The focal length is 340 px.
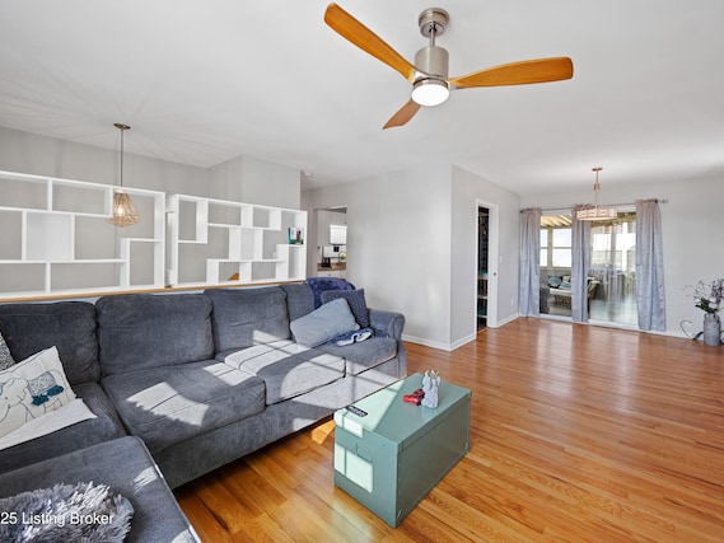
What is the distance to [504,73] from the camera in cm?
160

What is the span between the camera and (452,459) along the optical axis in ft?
6.64

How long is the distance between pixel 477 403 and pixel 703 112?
299 centimetres

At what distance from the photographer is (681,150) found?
3556 mm

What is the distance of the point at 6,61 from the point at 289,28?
1955 mm

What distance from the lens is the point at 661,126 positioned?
9.58ft

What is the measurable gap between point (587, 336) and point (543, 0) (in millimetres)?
4982

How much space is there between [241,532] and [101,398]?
3.41 ft

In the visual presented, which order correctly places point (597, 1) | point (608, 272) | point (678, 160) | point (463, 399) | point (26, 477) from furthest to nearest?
point (608, 272) → point (678, 160) → point (463, 399) → point (597, 1) → point (26, 477)

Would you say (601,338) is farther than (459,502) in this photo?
Yes

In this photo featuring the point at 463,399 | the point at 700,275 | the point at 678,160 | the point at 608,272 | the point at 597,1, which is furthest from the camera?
the point at 608,272

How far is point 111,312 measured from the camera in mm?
2338

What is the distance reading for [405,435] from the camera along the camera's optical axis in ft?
5.34

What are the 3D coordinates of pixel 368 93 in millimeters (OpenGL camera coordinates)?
(53, 1310, -2508)

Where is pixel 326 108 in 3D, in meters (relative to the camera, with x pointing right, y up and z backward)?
(-0.28, 1.33, -2.81)

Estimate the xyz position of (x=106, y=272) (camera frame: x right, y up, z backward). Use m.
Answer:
(-3.17, -0.02, -4.41)

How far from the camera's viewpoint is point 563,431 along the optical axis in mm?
2415

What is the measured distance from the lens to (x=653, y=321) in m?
5.24

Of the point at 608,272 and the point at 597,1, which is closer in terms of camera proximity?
the point at 597,1

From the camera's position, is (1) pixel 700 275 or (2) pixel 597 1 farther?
(1) pixel 700 275

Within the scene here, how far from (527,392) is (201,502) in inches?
106

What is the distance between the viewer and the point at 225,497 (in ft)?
6.01

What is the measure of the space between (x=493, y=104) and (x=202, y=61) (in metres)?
2.06
